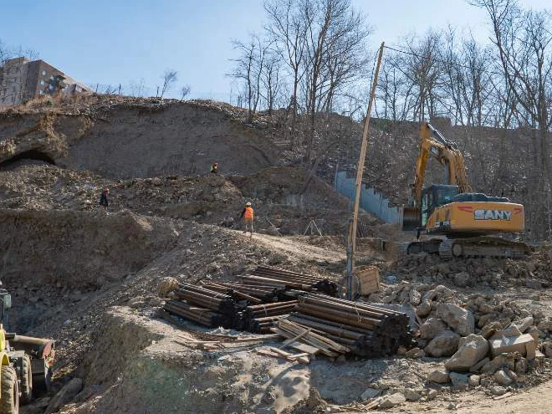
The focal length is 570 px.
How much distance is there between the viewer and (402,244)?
741 inches

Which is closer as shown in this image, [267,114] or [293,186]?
[293,186]

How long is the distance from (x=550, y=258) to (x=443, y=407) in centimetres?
1046

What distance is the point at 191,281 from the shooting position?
16.4m

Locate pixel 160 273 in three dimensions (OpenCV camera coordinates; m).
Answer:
(-3.53, 2.05, 17.57)

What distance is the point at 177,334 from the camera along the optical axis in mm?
11520

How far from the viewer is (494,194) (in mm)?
30251

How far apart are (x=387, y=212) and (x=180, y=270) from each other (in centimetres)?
1468

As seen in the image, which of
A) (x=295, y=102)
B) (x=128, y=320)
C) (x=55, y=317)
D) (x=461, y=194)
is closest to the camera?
(x=128, y=320)

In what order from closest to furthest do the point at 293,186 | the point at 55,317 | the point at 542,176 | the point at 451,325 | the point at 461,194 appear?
the point at 451,325 < the point at 461,194 < the point at 55,317 < the point at 542,176 < the point at 293,186

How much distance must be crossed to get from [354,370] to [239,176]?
22252 millimetres

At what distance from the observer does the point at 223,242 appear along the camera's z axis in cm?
1864

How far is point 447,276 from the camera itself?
1521 cm

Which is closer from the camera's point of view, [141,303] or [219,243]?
[141,303]

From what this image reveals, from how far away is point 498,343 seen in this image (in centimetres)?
843

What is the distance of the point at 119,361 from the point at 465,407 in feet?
25.2

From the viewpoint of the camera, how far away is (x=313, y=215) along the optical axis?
85.1ft

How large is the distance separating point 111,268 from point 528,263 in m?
14.2

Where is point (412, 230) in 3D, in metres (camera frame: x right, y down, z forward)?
(4.54, 0.78, 18.49)

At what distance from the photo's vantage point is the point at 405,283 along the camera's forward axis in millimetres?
12704

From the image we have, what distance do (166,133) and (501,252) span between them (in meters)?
26.8

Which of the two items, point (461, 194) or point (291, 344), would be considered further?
point (461, 194)

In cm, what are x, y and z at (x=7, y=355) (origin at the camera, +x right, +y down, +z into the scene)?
(-461, 257, 1010)
